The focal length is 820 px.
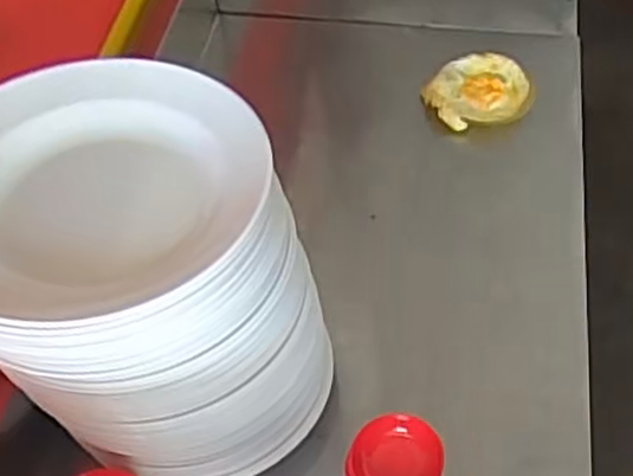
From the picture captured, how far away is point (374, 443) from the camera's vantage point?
2.007 ft

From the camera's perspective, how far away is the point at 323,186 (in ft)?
3.148

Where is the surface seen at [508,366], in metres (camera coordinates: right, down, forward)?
(0.238, 0.159, 0.987)

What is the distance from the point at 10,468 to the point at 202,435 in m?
0.313

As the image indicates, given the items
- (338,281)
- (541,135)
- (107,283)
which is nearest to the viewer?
(107,283)

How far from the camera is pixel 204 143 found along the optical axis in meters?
0.593

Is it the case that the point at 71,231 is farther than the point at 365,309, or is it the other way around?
the point at 365,309

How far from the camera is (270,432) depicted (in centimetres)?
66.9

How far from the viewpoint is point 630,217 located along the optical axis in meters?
2.080

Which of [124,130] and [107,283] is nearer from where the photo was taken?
[107,283]

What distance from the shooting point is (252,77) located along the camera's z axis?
120.0cm

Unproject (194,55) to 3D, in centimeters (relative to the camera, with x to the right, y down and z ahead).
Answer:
(-15.7, -24.3, 118.1)

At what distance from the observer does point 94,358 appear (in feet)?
1.687

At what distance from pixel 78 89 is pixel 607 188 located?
178.5 cm

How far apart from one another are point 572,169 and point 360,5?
852 mm

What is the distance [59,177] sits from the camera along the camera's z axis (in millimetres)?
588

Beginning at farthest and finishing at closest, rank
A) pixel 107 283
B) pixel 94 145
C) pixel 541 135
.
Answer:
pixel 541 135 > pixel 94 145 > pixel 107 283

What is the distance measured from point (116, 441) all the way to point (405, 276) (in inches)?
17.44

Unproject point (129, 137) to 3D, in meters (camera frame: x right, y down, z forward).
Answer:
(-0.126, -0.067, 0.606)

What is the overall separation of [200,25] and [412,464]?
0.755m

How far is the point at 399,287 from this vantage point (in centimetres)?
96.4

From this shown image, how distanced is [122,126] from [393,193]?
0.443 m
